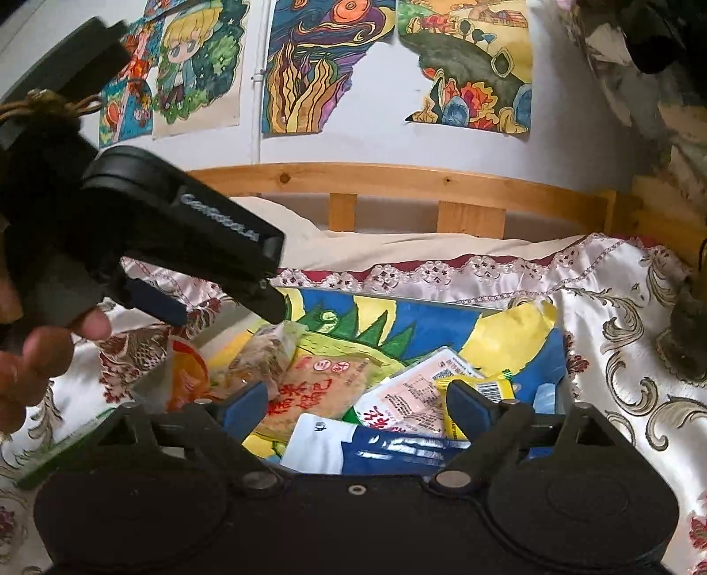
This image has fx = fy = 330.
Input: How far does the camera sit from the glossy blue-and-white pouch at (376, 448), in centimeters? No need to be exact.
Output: 18 cm
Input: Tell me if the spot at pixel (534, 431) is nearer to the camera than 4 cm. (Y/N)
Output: N
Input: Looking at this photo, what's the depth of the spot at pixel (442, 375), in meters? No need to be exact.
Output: 0.27 m
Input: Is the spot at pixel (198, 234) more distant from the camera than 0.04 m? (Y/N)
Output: Y
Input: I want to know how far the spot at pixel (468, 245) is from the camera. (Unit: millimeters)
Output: 455 mm
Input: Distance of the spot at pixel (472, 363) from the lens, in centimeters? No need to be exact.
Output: 30 cm
